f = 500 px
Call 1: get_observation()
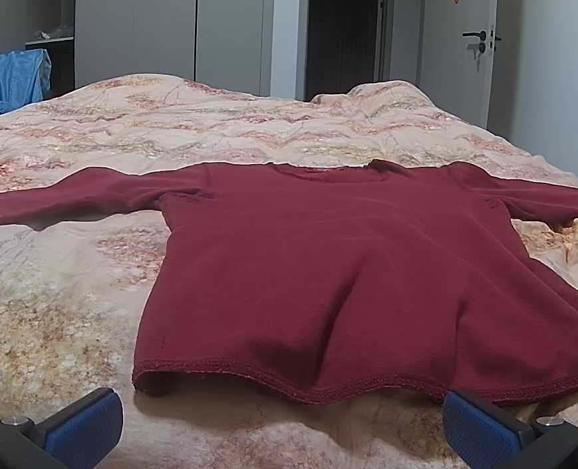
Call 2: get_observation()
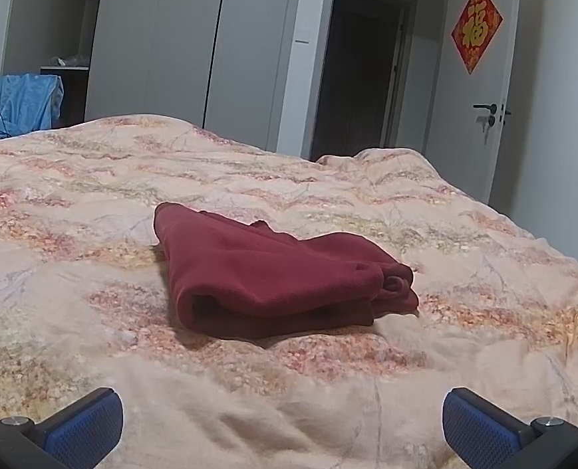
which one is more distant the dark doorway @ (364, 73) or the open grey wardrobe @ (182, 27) The dark doorway.
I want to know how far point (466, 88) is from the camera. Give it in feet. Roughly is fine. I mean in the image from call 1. 8 feet.
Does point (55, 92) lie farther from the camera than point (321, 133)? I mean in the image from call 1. Yes.
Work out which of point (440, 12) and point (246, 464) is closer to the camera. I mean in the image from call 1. Point (246, 464).
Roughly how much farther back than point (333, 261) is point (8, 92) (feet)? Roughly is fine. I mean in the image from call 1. 7 feet.
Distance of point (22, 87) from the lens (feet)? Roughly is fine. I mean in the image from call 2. 8 feet.
